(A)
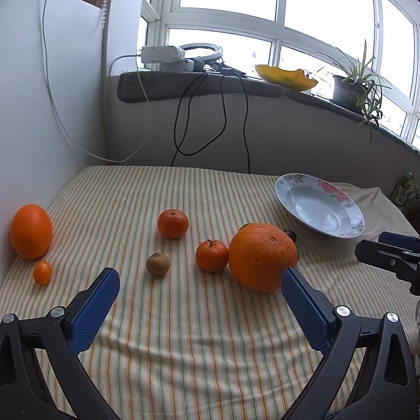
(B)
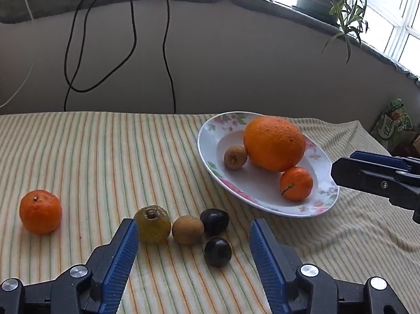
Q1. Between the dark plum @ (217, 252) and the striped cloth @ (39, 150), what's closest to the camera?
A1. The dark plum.

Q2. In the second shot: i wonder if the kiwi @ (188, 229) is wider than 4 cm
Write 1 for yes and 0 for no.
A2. 0

